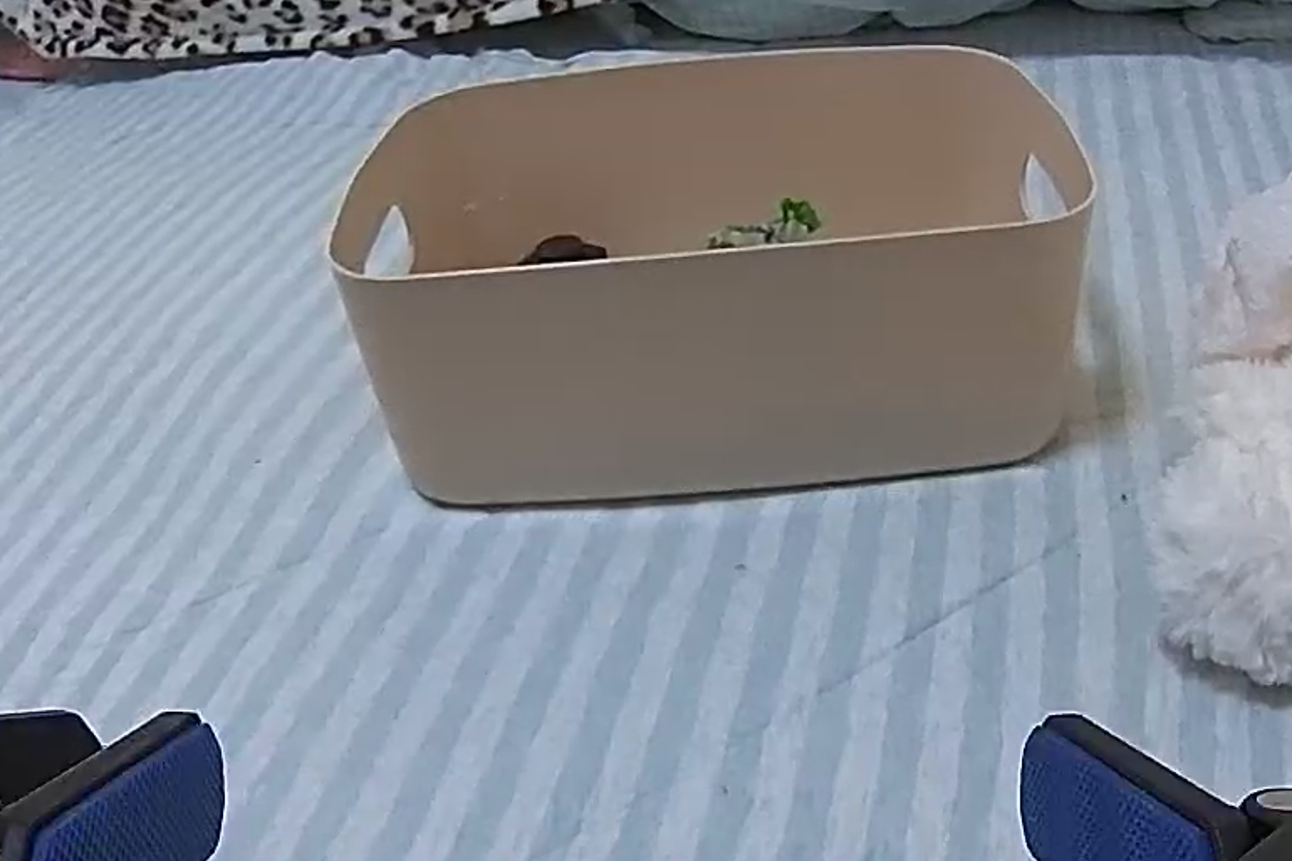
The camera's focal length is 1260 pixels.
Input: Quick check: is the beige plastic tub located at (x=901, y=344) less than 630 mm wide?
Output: Yes.
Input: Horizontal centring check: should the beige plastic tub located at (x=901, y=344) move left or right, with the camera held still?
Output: Left.
